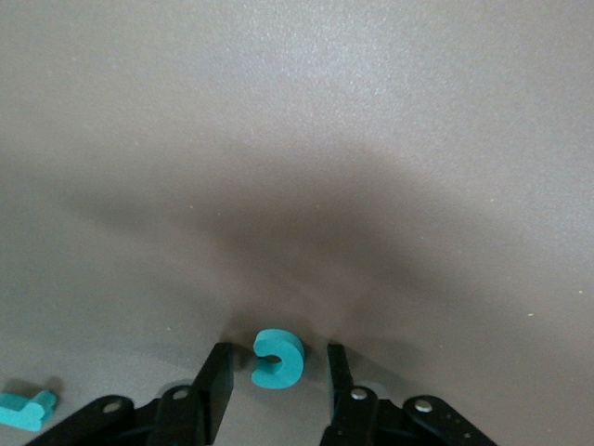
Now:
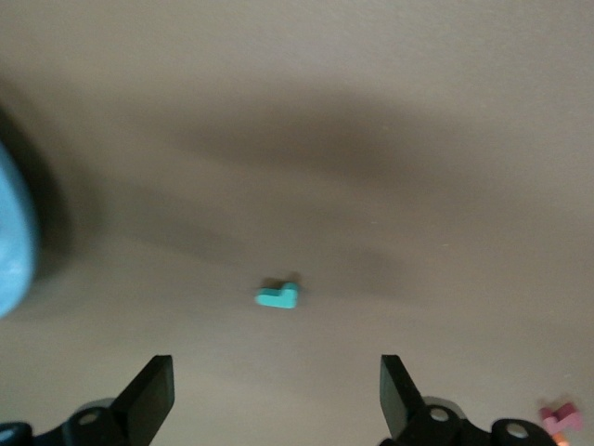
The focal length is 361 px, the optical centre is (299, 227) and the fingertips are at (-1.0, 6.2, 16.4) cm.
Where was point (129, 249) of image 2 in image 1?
out of view
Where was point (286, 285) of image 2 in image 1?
[40, 395]
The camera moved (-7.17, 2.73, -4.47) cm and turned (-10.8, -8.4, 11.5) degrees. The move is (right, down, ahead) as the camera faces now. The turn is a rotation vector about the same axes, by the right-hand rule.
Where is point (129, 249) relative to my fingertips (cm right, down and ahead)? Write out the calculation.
In image 1: out of view, so can't triangulate
Depth ≈ 23.8 cm
Right of the camera = (x - centre x) * depth / focal length = (129 - 299) * 23.8 / 361 = -11.2 cm
Down from the camera = (y - centre y) * depth / focal length = (249 - 227) * 23.8 / 361 = 1.5 cm
Offset = (right, down, depth) - fingertips = (-11.2, 1.5, 23.8) - (-1.0, 6.2, 16.4) = (-10.2, -4.7, 7.4) cm
Is that point where the fingertips would close? no
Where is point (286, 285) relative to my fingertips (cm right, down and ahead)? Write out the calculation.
In image 1: (40, 395)
Lens distortion: small
With the camera's turn undone = (40, 395) rotated by (10.8, 8.4, -11.5) degrees = (153, 344)
Disparity in x = 153 - 286 = -133 px
Pixels from centre = 153 - 299 = -146 px
Depth = (focal length * move right - pixels from centre * move ahead) / disparity = (361 * (-7.17) - (-146) * (-4.47)) / (-133) = (-2588.37 - 652.62) / (-133) = -3240.99 / (-133) = 24.4 cm
Right of the camera = (x - centre x) * depth / focal length = (286 - 299) * 24.4 / 361 = -0.9 cm
Down from the camera = (y - centre y) * depth / focal length = (285 - 227) * 24.4 / 361 = 3.9 cm
Offset = (right, down, depth) - fingertips = (-0.9, 3.9, 24.4) - (-1.0, 6.2, 16.4) = (0.1, -2.3, 8.0) cm
Is that point where the fingertips would close? no
